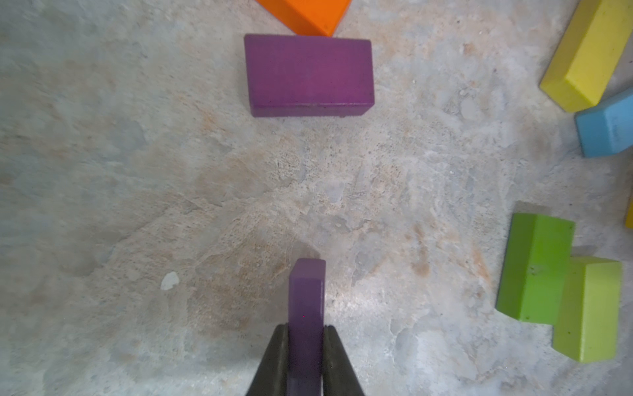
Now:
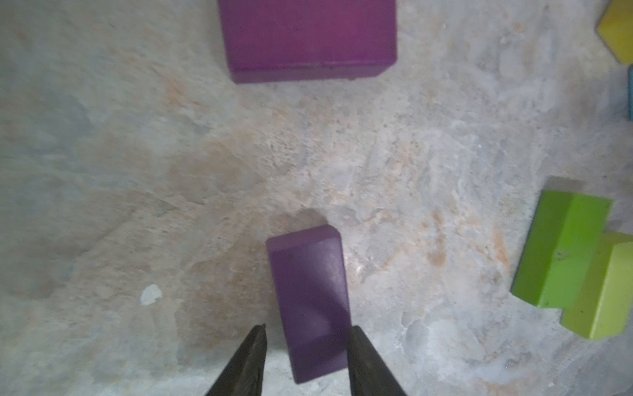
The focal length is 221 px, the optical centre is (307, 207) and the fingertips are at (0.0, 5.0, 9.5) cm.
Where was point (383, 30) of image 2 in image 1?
[364, 82]
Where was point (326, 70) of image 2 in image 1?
[321, 109]
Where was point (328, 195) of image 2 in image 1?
[323, 205]
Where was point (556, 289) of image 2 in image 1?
[535, 304]
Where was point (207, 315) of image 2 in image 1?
[215, 304]
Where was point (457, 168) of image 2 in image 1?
[433, 189]
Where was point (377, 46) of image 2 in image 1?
[359, 93]
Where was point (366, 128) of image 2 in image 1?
[354, 153]
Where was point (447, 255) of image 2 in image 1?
[430, 266]
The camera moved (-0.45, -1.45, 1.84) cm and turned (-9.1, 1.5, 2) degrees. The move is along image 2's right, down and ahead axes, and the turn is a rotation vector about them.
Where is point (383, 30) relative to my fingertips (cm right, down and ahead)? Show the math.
Match in image 1: (364, 82)
Lens distortion: small
Corrected for the turn = (364, 82) rotated by (9.1, -1.5, -2) degrees = (358, 30)
Disparity in x = 358 - 383 = -25 px
Pixels from centre = 358 - 307 = 51 px
Depth = (focal length * move right - pixels from centre * move ahead) / disparity = (221 * (-0.45) - 51 * 1.84) / (-25) = (-99.45 - 93.84) / (-25) = -193.29 / (-25) = 7.7 cm
Right of the camera ~ 2.7 cm
Down from the camera ~ -5.8 cm
From the fingertips = (right, down, depth) - fingertips = (2.7, -5.8, 7.7) - (0.0, 5.0, 9.5) = (2.7, -10.8, -1.8) cm
Between the fingers? no
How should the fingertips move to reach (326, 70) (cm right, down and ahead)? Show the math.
Match in image 1: (321, 109)
Lens distortion: small
Corrected for the turn = (321, 109) rotated by (9.1, -1.5, -2) degrees = (312, 63)
Disparity in x = 312 - 326 = -14 px
Pixels from centre = 312 - 307 = 5 px
Depth = (focal length * move right - pixels from centre * move ahead) / disparity = (221 * (-0.45) - 5 * 1.84) / (-14) = (-99.45 - 9.2) / (-14) = -108.65 / (-14) = 7.8 cm
Right of the camera ~ 0.7 cm
Down from the camera ~ -4.5 cm
From the fingertips = (right, down, depth) - fingertips = (0.7, -4.5, 7.8) - (0.0, 5.0, 9.5) = (0.7, -9.5, -1.7) cm
Between the fingers? no
